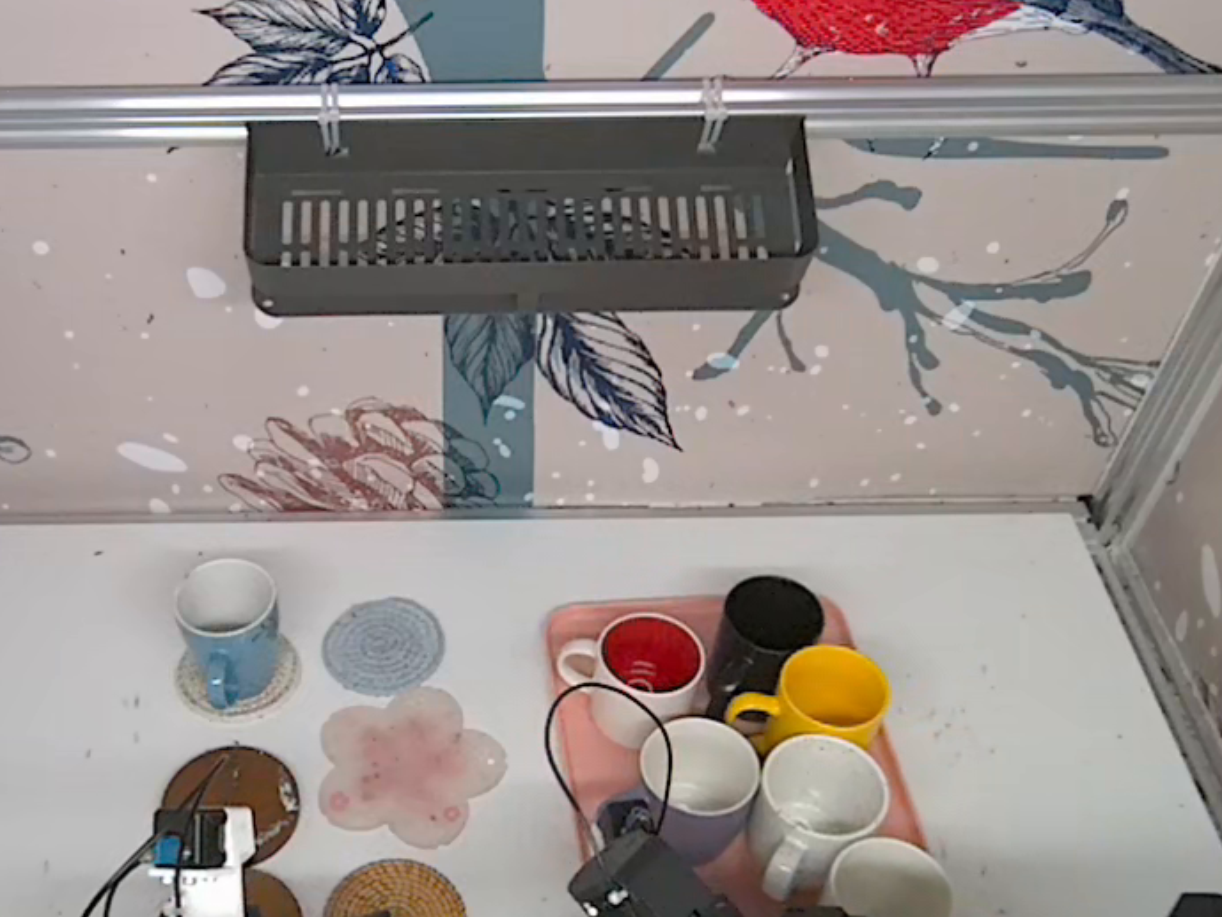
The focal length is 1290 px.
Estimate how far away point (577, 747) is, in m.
1.053
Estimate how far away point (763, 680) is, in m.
1.013
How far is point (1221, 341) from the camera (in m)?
1.101
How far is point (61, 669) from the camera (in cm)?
112.3
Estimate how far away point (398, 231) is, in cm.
107.7
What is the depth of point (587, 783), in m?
1.075
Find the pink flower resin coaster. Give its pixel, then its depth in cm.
(408, 765), 105.2 cm
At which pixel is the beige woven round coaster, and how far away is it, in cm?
(289, 671), 111.8 cm
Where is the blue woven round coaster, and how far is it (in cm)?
(385, 644), 112.6 cm
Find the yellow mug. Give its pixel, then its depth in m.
(823, 689), 1.019 m
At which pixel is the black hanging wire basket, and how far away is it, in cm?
(344, 220), 108.5 cm
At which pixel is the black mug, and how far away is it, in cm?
(768, 616), 102.5 cm
